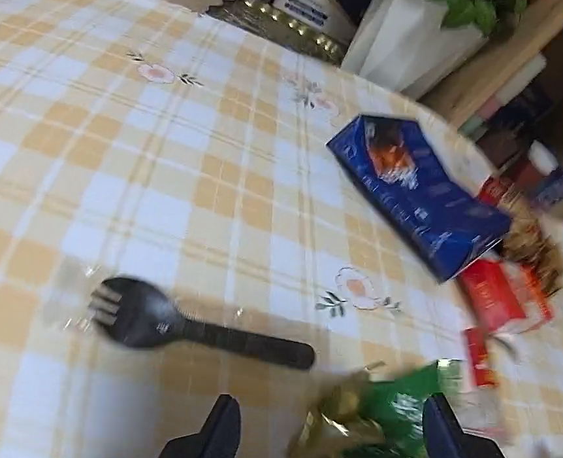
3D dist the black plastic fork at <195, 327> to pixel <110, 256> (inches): 2.0
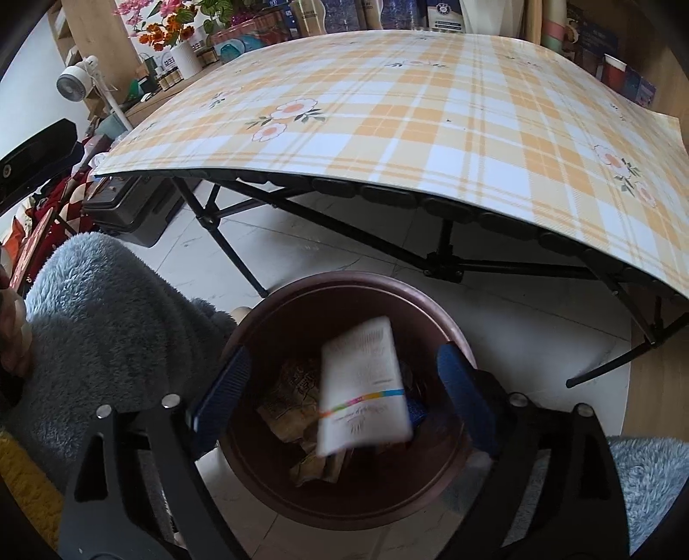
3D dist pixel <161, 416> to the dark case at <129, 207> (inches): 43.0
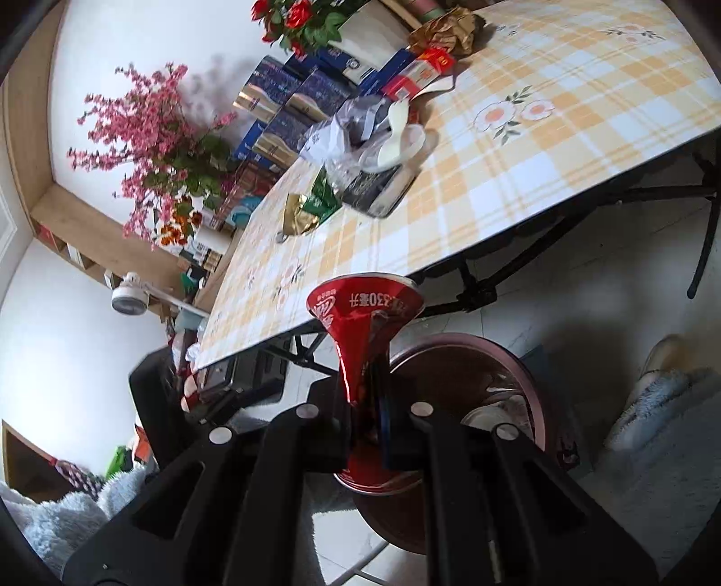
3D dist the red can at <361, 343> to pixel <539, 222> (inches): 4.1
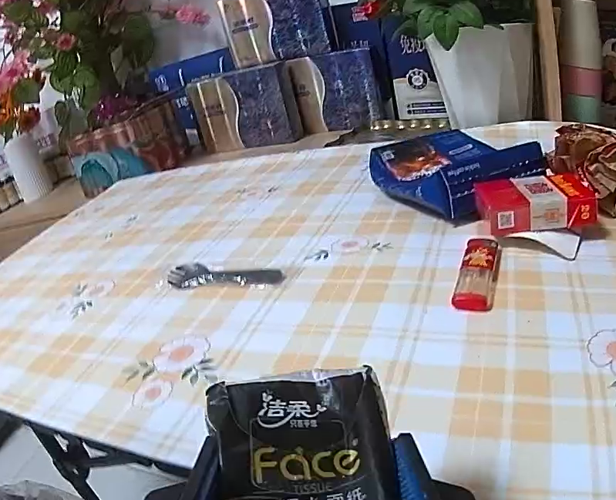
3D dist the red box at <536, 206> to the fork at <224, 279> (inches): 9.7
